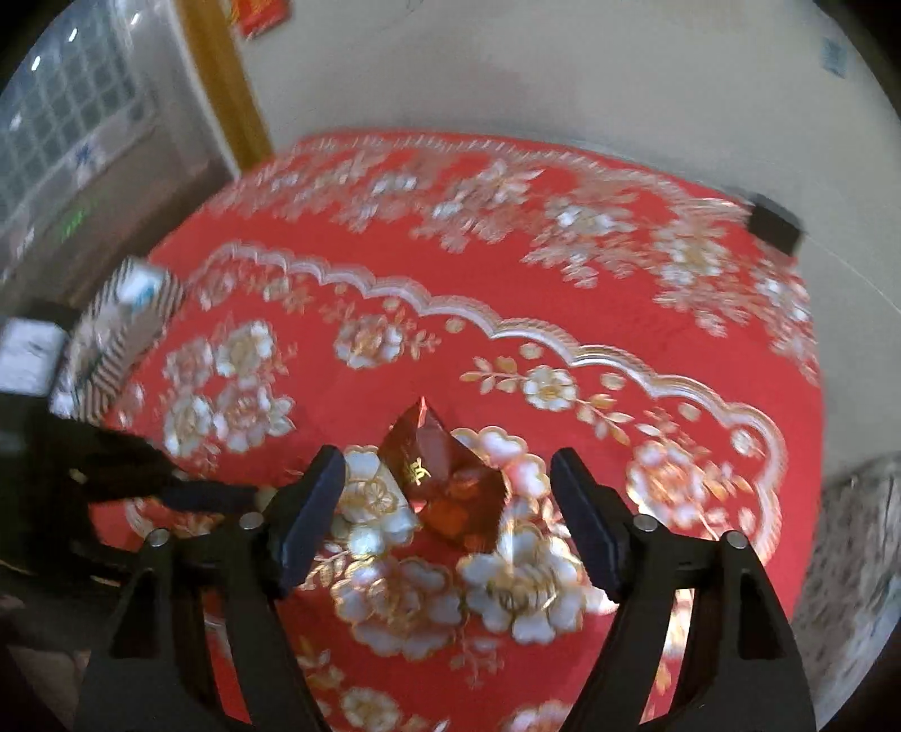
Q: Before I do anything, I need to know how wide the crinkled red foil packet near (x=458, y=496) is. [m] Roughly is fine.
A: Roughly 0.04 meters.
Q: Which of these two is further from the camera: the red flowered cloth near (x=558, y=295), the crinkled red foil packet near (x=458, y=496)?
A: The red flowered cloth.
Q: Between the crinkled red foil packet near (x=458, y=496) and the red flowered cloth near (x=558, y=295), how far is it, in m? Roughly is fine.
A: Roughly 0.15 meters.
